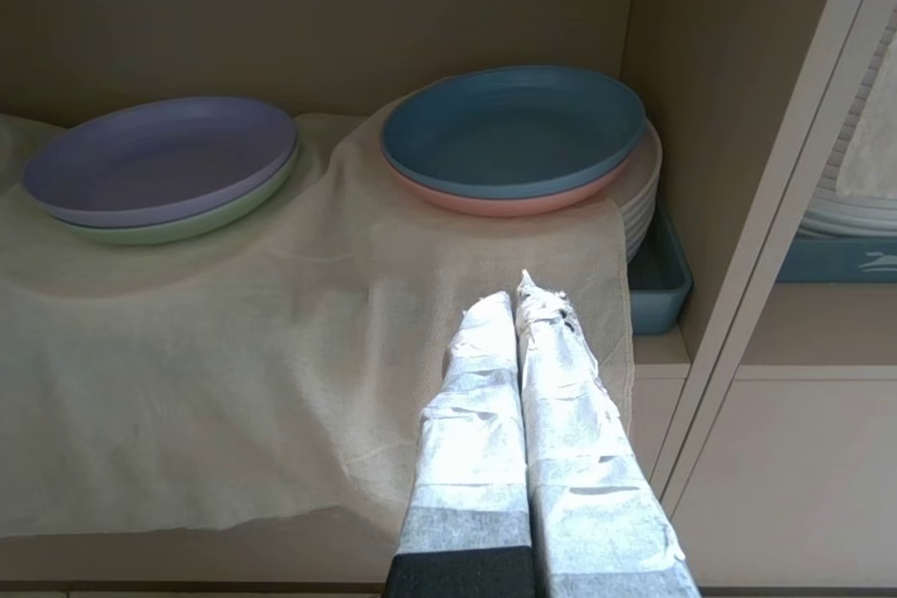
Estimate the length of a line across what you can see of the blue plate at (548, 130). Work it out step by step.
Actual size ≈ 19.0 cm
Endpoints: (383, 141), (644, 124)
Apparent size = √((644 - 383)² + (141 - 124)²) = 262 px
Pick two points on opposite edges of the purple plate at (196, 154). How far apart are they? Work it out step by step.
Actual size ≈ 18.7 cm
Endpoints: (25, 189), (296, 135)
Apparent size = √((296 - 25)² + (189 - 135)²) = 276 px
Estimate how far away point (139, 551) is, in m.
0.64
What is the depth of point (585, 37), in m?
0.60
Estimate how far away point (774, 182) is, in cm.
32.7
